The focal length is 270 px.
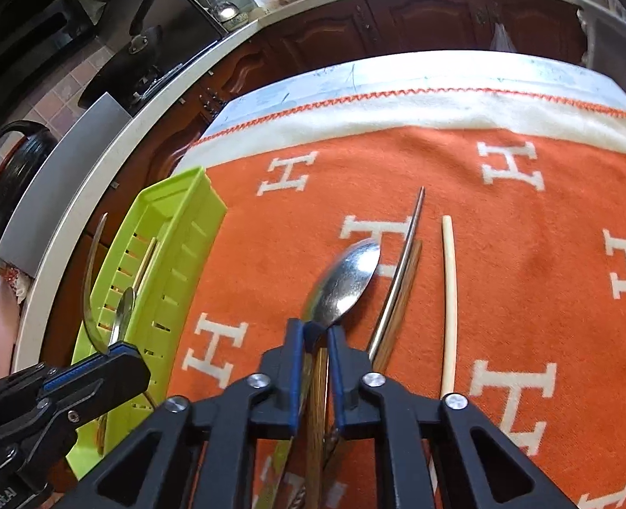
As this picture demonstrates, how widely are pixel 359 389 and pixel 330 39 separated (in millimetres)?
940

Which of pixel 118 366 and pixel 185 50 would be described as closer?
pixel 118 366

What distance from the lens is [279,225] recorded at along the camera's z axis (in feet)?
0.622

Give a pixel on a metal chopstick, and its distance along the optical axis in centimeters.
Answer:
(410,234), 14.3 centimeters

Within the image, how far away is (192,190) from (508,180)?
0.724ft

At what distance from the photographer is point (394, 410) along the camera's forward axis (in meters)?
0.063

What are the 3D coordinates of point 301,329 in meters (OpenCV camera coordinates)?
(-0.005, 0.031, 0.108)

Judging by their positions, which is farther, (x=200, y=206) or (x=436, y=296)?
(x=200, y=206)

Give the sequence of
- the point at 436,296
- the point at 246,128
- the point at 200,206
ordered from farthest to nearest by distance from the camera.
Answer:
1. the point at 246,128
2. the point at 200,206
3. the point at 436,296

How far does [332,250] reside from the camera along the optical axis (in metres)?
0.160

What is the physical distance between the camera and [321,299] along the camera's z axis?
0.394ft

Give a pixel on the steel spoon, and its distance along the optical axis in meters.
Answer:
(344,284), 0.121 meters

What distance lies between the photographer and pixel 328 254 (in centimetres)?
16.0

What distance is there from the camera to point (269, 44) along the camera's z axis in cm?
69.5

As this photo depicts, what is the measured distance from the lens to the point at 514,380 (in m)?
0.085

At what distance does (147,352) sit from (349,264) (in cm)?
14.6

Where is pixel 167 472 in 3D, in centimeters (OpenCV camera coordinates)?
(-3.4, 5.0, 3.9)

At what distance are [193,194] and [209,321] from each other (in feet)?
0.313

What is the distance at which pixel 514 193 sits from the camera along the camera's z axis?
0.410ft

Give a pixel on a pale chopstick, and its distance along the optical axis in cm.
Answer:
(449, 294), 11.5 cm
